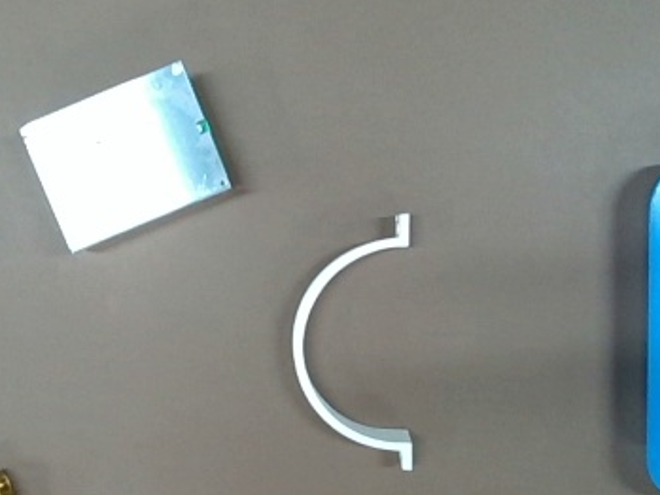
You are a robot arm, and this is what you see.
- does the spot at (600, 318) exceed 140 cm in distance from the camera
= no
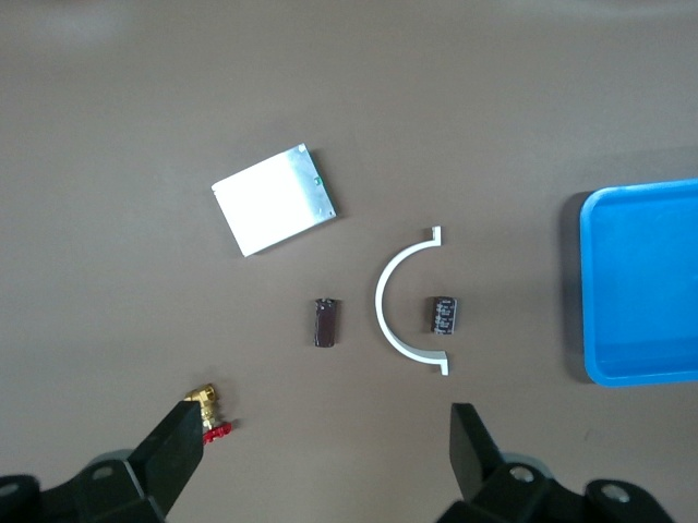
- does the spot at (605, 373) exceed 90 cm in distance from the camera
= no
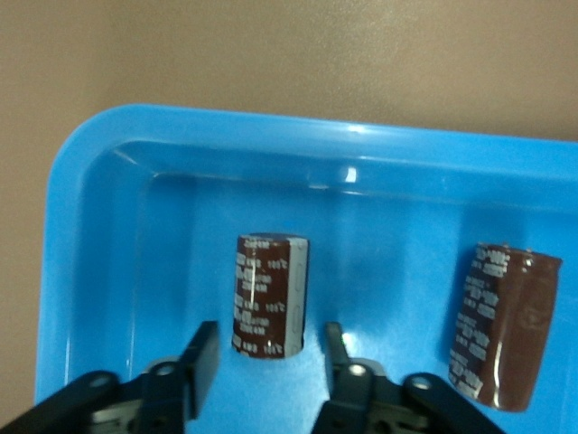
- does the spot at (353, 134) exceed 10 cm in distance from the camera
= yes
